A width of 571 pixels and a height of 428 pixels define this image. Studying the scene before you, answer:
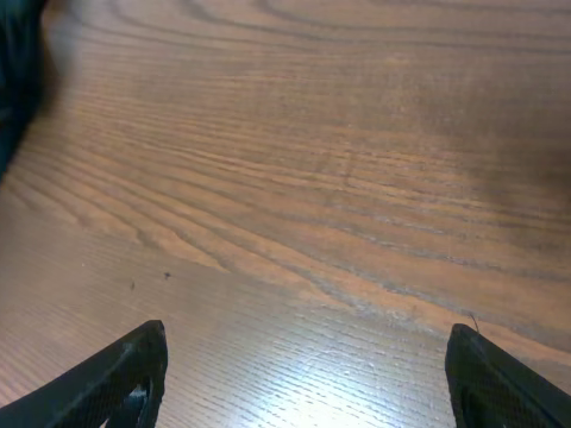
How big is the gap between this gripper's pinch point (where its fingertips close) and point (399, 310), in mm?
166

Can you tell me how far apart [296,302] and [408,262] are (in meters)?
0.083

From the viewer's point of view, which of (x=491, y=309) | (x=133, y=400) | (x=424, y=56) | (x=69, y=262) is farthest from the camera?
(x=69, y=262)

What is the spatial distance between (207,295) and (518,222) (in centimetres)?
22.6

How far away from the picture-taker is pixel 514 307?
0.216 m

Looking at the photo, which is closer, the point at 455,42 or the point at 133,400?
the point at 133,400

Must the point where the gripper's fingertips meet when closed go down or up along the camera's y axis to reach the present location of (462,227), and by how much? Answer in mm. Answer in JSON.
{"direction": "up", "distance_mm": 26}

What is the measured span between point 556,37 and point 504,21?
1.34 inches

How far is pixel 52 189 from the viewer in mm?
421

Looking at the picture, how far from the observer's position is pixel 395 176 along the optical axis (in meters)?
0.263

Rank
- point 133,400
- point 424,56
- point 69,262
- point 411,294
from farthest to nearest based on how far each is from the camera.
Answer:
1. point 69,262
2. point 424,56
3. point 411,294
4. point 133,400

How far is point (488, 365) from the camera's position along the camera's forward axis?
0.071m

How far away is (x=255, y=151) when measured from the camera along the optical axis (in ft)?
1.045

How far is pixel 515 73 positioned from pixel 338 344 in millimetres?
213

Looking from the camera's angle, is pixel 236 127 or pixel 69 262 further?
pixel 69 262

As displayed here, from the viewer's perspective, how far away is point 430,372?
0.228 metres

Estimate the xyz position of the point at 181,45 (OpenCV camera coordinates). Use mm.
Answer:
(-102, -166, 384)

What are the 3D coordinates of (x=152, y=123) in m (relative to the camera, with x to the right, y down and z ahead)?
(-0.127, -0.088, 0.377)

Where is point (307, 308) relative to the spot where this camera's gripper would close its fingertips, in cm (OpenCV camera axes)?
(1.1, 3.2, 17.6)

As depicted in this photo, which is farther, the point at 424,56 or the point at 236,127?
the point at 236,127

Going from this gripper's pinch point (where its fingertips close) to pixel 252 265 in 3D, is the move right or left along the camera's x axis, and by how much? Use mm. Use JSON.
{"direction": "left", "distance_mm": 30}

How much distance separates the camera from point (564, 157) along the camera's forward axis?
0.220m

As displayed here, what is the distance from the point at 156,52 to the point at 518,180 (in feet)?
1.156

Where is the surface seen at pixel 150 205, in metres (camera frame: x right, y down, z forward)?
(-0.121, -0.008, 0.356)

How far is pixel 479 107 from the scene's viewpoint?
248 mm

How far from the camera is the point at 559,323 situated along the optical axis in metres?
0.205

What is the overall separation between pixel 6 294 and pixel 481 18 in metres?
0.505
